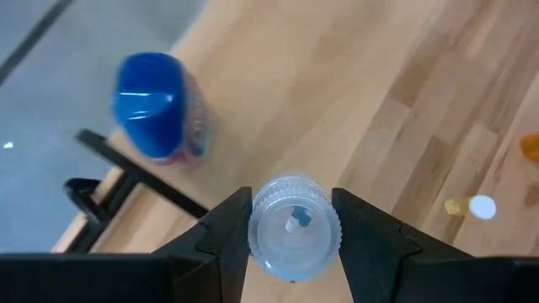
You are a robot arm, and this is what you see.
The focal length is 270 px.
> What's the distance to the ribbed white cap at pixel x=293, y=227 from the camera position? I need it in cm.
9.2cm.
